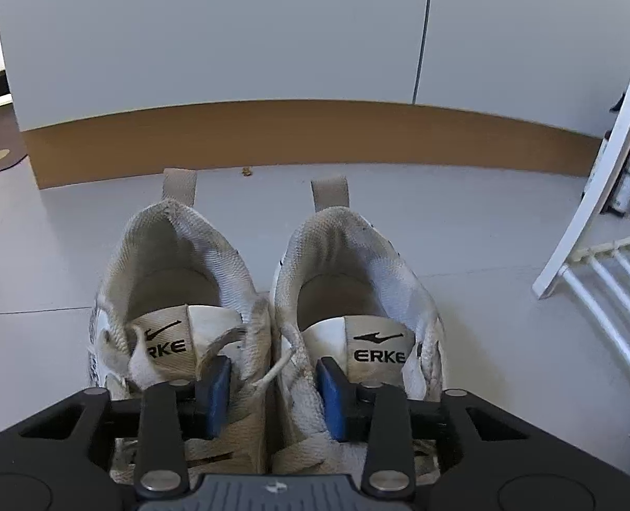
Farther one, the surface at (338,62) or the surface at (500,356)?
the surface at (338,62)
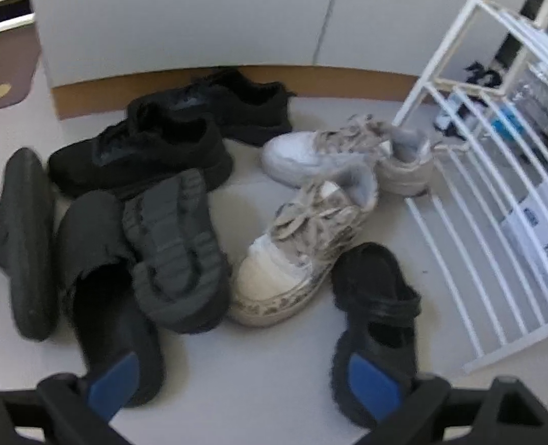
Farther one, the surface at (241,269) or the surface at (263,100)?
the surface at (263,100)
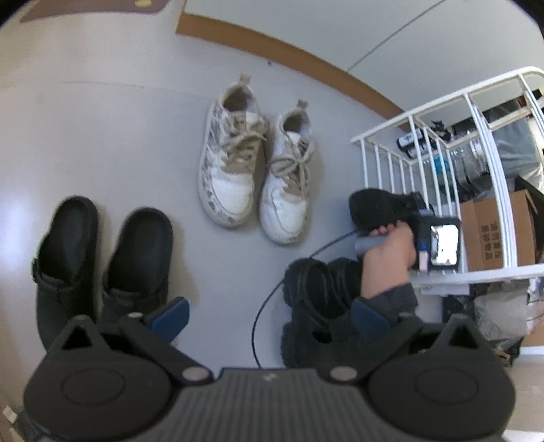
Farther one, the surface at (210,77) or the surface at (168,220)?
the surface at (210,77)
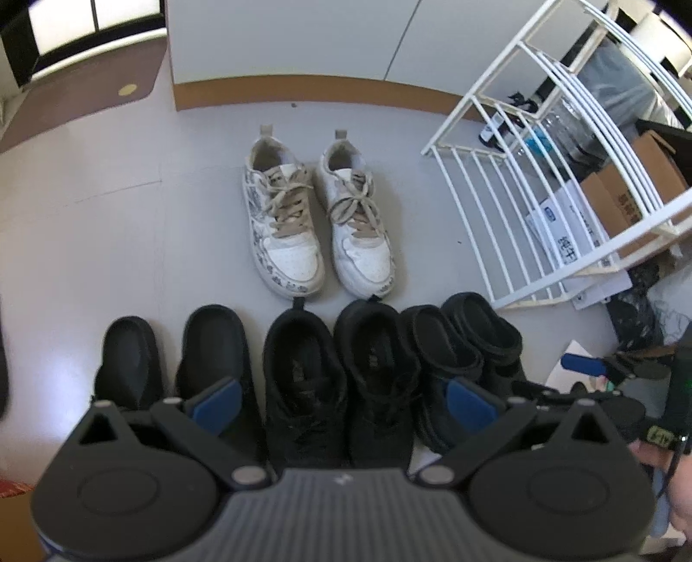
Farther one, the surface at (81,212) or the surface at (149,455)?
the surface at (81,212)
